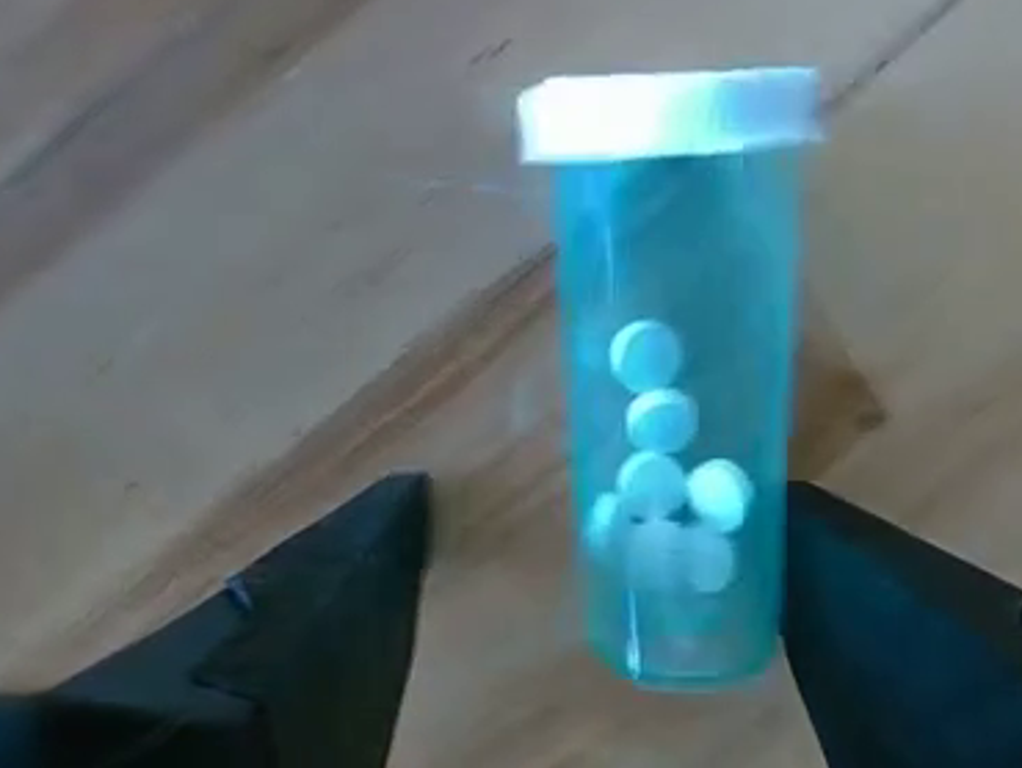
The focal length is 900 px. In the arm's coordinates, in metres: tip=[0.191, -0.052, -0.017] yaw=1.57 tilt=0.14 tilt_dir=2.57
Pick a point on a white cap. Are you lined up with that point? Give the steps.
White cap: at (763, 109)
Spot straight below the gripper: (610, 523)
Offset right in the picture ≈ 0.007 m
Offset up in the picture ≈ 0.047 m
Picture right, in the arm's axes = (cos(yaw), sin(yaw)) = (cos(1.57), sin(1.57)) = (0.001, 1.000)
Picture up, in the arm's axes = (-sin(yaw), cos(yaw)) = (-1.000, 0.001)
Move = offset right · picture right + offset up · picture up = 0.007 · (0.001, 1.000) + 0.047 · (-1.000, 0.001) = (-0.047, 0.007) m
Goal = tip + move = (0.191, -0.052) + (-0.047, 0.007) = (0.144, -0.045) m
Length of the move = √((-0.047)² + 0.007²) = 0.048 m
Lined up (within 0.02 m)? 0.048 ≥ 0.02, so no
